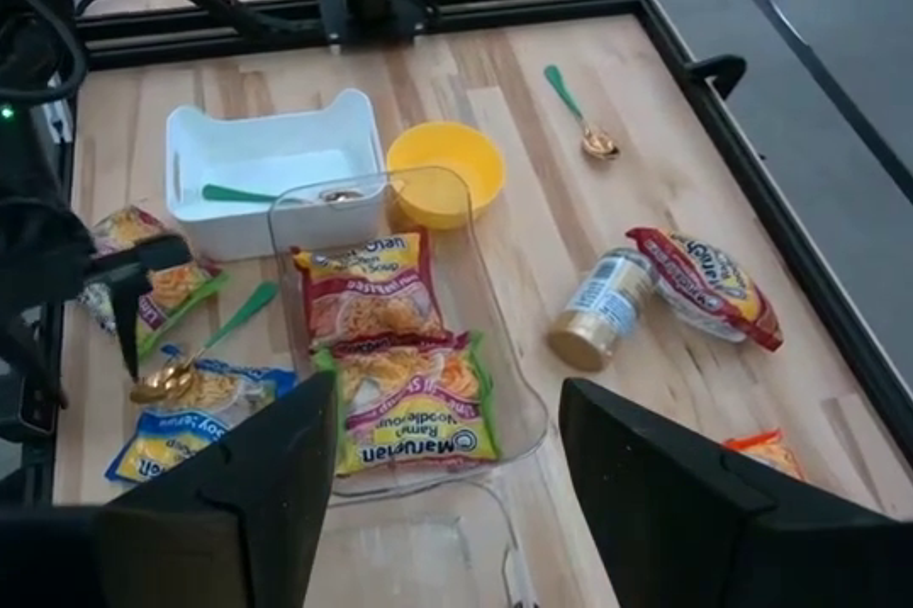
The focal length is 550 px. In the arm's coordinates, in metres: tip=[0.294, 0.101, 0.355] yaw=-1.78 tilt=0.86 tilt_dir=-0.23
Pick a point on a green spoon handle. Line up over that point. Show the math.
Green spoon handle: at (267, 291)
Going straight down, the gripper lands at: (401, 554)
Error right in the picture ~ -0.132 m
Error up in the picture ~ 0.232 m
Picture right, in the arm's axes = (cos(yaw), sin(yaw)) = (cos(-1.78), sin(-1.78)) = (-0.208, -0.978)
Picture up, in the arm's axes = (-sin(yaw), cos(yaw)) = (0.978, -0.208)
Move = error right * picture right + error up * picture up = -0.132 * (-0.208, -0.978) + 0.232 * (0.978, -0.208) = (0.254, 0.081) m
New position = tip + move = (0.294, 0.101) + (0.254, 0.081) = (0.548, 0.182) m
Length of the move = sqrt(0.254**2 + 0.081**2) = 0.267 m
Lined up to begin with (within 0.02 m)? 0.267 >= 0.02, so no
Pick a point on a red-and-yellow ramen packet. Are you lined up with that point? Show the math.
Red-and-yellow ramen packet: at (369, 287)
Going straight down, the gripper lands at: (401, 554)
Error right in the picture ~ -0.030 m
Error up in the picture ~ 0.200 m
Picture right, in the arm's axes = (cos(yaw), sin(yaw)) = (cos(-1.78), sin(-1.78)) = (-0.208, -0.978)
Picture up, in the arm's axes = (-sin(yaw), cos(yaw)) = (0.978, -0.208)
Move = error right * picture right + error up * picture up = -0.030 * (-0.208, -0.978) + 0.200 * (0.978, -0.208) = (0.202, -0.012) m
New position = tip + move = (0.294, 0.101) + (0.202, -0.012) = (0.496, 0.089) m
Length of the move = sqrt(0.202**2 + (-0.012)**2) = 0.202 m
Lined up (within 0.02 m)? 0.202 >= 0.02, so no
